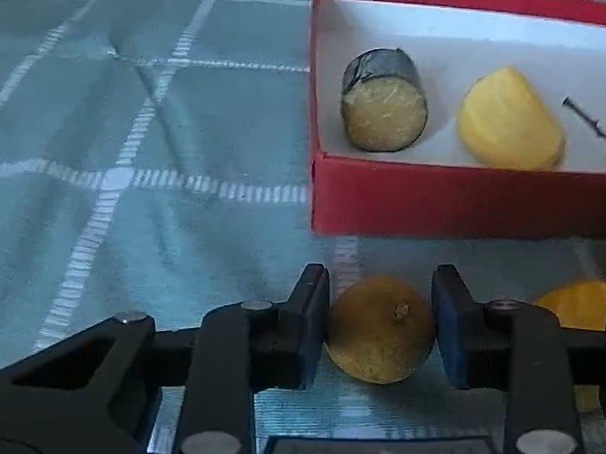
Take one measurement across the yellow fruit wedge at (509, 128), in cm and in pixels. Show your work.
Physical size ≈ 3.8 cm
Edge pixels: (473, 156), (544, 102)
Size in the image = √((544 − 473)² + (156 − 102)²) = 89 px
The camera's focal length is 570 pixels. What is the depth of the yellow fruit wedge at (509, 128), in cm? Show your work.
Depth = focal length × physical size / size in the image = 570 × 3.8 / 89 = 24.3 cm
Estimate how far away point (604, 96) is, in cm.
31.5
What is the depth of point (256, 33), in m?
0.334
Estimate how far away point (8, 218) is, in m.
0.180
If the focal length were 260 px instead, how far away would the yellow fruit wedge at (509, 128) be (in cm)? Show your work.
Depth = focal length × physical size / size in the image = 260 × 3.8 / 89 = 11.1 cm
